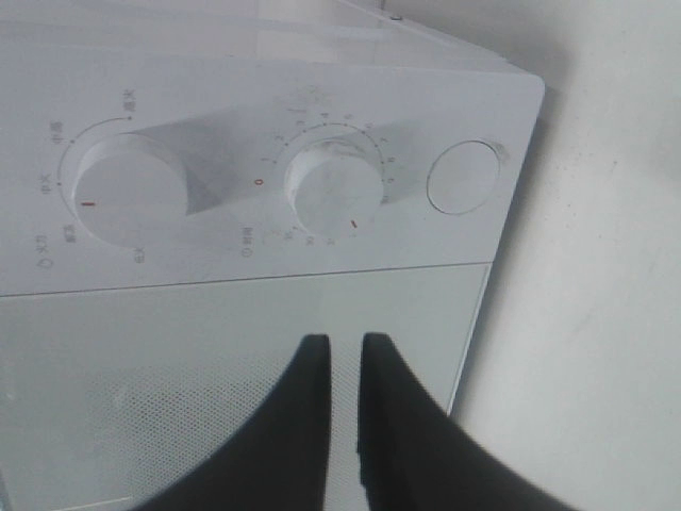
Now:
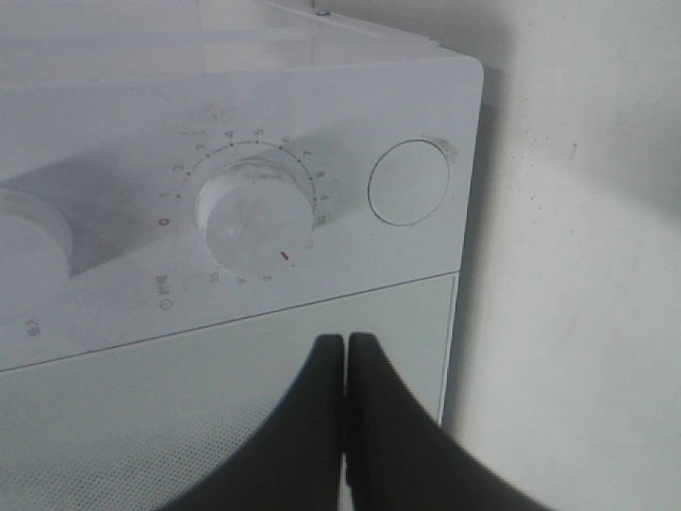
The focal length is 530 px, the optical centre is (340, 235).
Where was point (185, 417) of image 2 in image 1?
[242, 354]
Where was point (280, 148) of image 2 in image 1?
[363, 133]
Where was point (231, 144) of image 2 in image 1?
[324, 123]
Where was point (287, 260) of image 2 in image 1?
[355, 228]
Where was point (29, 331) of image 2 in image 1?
[136, 258]
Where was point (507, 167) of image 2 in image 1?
[549, 176]
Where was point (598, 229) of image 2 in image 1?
[625, 237]
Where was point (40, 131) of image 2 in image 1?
[179, 93]
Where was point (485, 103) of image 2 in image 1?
[537, 118]
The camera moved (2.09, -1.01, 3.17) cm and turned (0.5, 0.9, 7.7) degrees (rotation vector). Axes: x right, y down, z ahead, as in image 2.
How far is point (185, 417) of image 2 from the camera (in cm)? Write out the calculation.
Same point in image 1: (242, 354)
Lens distortion: small
Without the rotation = (242, 354) rotated by (-0.5, -0.9, -7.7) degrees = (250, 372)
Shift in x = 250 - 185 = 65 px
Pixels from centre = 250 - 340 = -90 px
Depth = (focal length * move right - pixels from centre * move ahead) / shift = (530 * 2.09 - (-90) * 3.17) / 65 = (1107.7 - (-285.3)) / 65 = 1393 / 65 = 21.4 cm
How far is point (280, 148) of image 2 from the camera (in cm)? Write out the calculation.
Same point in image 1: (363, 133)
Lens distortion: small
Without the rotation = (363, 133) rotated by (-0.5, -0.9, -7.7) degrees = (341, 136)
Shift in x = 341 - 280 = 61 px
Pixels from centre = 341 - 340 = 1 px
Depth = (focal length * move right - pixels from centre * move ahead) / shift = (530 * 2.09 - 1 * 3.17) / 61 = (1107.7 - 3.17) / 61 = 1104.53 / 61 = 18.1 cm
